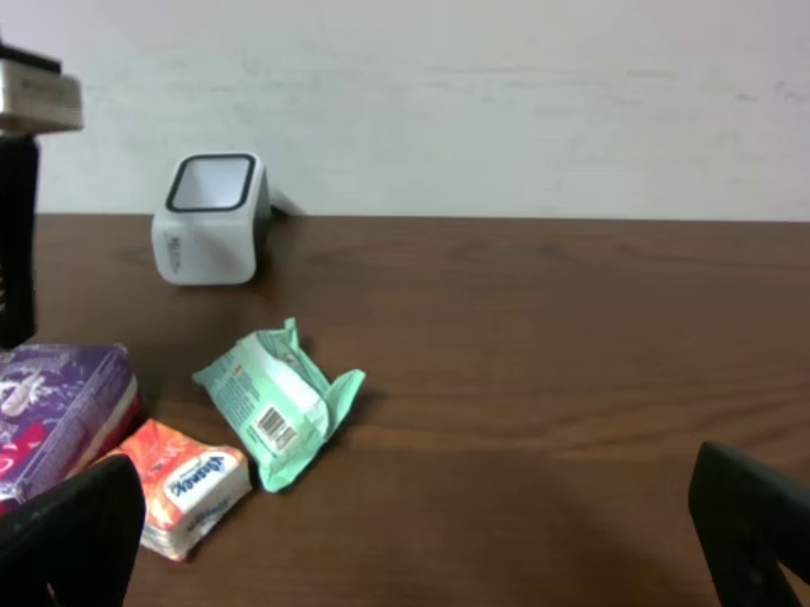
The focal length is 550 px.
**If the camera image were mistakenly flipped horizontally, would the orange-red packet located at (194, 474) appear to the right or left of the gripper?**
right

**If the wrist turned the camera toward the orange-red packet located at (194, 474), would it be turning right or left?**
left

